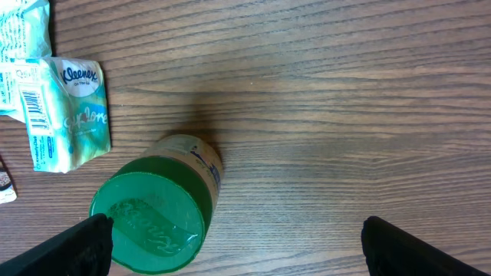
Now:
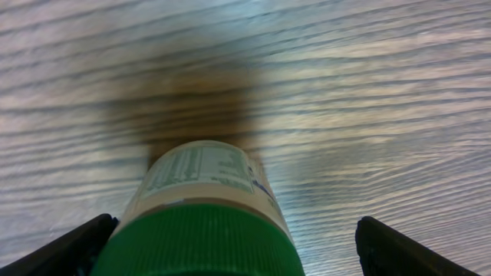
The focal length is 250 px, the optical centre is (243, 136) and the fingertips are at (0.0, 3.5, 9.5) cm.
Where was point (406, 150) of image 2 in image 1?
[406, 146]
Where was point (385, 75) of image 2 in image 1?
[392, 92]
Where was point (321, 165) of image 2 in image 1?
[343, 148]
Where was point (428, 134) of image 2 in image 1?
[422, 136]
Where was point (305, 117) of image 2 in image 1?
[334, 115]
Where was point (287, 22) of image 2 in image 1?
[328, 54]
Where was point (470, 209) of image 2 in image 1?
[456, 199]
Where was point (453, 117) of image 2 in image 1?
[442, 126]
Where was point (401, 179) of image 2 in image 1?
[401, 167]
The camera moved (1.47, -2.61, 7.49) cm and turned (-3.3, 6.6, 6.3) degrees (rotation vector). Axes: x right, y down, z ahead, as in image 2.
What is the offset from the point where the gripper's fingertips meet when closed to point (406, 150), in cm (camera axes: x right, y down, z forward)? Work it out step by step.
Same point in image 1: (406, 146)
Lens distortion: small
Without the rotation = (406, 146) rotated by (3.3, -6.6, -6.3) degrees = (367, 116)
Disparity in x = 367 − 406 = -39 px
Pixels from centre = 367 − 243 = 124 px
Depth = (focal length × move right − pixels from centre × move ahead) ÷ disparity = (250 × 1.47 − 124 × 7.49) ÷ (-39) = (367.5 − 928.76) ÷ (-39) = -561.26 ÷ (-39) = 14.4 cm
Right of the camera ≈ 9.6 cm
Down from the camera ≈ 0.8 cm
Offset = (right, down, depth) − fingertips = (9.6, 0.8, 14.4) − (0.0, 3.5, 9.5) = (9.6, -2.7, 4.9) cm
Between the fingers? no
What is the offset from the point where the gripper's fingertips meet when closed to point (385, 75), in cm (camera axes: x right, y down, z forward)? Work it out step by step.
Same point in image 1: (392, 92)
Lens distortion: small
Without the rotation = (392, 92) rotated by (3.3, -6.6, -6.3) degrees = (351, 66)
Disparity in x = 351 − 385 = -34 px
Pixels from centre = 351 − 243 = 108 px
Depth = (focal length × move right − pixels from centre × move ahead) ÷ disparity = (250 × 1.47 − 108 × 7.49) ÷ (-34) = (367.5 − 808.92) ÷ (-34) = -441.42 ÷ (-34) = 13.0 cm
Right of the camera = (x − centre x) × depth ÷ focal length = (385 − 243) × 13.0 ÷ 250 = 7.4 cm
Down from the camera = (y − centre y) × depth ÷ focal length = (75 − 136) × 13.0 ÷ 250 = -3.2 cm
Offset = (right, down, depth) − fingertips = (7.4, -3.2, 13.0) − (0.0, 3.5, 9.5) = (7.4, -6.7, 3.5) cm
Between the fingers? no
